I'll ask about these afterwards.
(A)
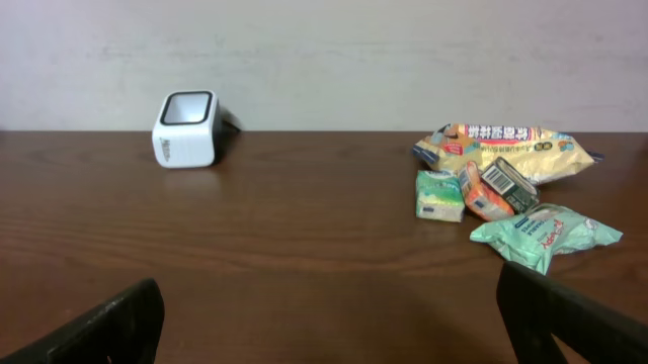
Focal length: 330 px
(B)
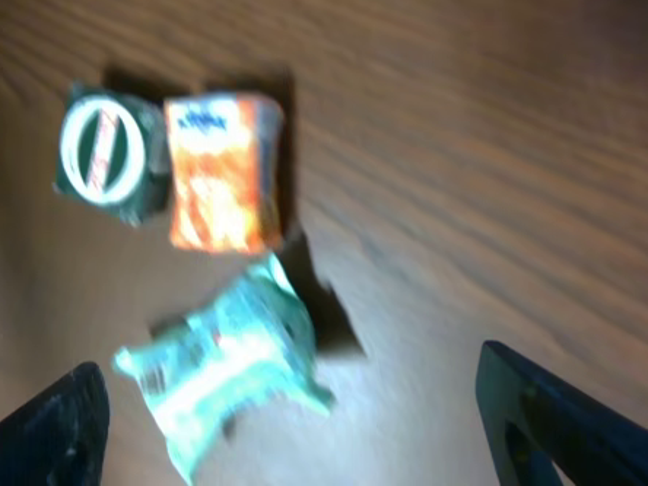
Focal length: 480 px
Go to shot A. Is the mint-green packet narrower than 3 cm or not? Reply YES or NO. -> NO.
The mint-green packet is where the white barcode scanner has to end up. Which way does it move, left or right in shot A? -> Right.
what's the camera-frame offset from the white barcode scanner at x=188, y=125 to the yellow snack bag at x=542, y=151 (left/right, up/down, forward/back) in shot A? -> Right 47.1 cm, then down 4.6 cm, then back 7.3 cm.
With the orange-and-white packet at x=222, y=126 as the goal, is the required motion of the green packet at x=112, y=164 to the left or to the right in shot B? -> Right.
